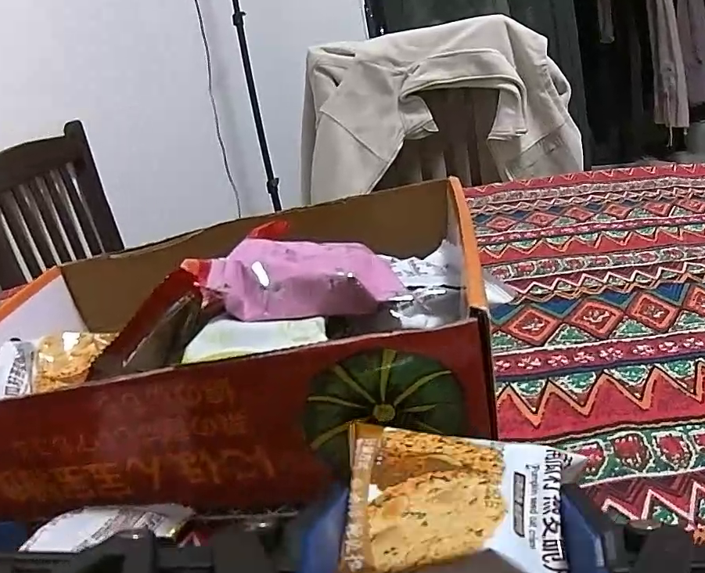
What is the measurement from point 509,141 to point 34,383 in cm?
99.8

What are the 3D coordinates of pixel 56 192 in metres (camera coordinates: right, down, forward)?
(-0.613, -0.206, 1.077)

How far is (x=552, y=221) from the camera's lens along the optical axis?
47.4 centimetres

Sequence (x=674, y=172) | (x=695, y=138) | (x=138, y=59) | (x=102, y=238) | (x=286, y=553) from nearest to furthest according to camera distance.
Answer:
(x=286, y=553) → (x=674, y=172) → (x=102, y=238) → (x=138, y=59) → (x=695, y=138)

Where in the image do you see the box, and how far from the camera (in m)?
(138,445), 0.209 m

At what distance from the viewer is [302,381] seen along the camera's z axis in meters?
0.189

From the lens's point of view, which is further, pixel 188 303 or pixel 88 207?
pixel 88 207

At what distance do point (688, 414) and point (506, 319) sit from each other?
131 millimetres

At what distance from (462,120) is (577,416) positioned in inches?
38.79

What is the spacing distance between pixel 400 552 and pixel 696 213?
0.444m

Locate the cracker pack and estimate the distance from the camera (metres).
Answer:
[444,499], 0.127 metres

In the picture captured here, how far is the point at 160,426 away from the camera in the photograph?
0.668ft

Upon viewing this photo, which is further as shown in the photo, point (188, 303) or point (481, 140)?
point (481, 140)

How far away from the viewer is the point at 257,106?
177.9 centimetres

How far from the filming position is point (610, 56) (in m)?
2.797

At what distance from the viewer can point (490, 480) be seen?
0.130 metres

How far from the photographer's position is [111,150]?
51.39 inches

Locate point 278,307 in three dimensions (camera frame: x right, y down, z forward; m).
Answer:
(-0.028, 0.007, 0.220)

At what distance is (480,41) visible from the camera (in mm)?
1055
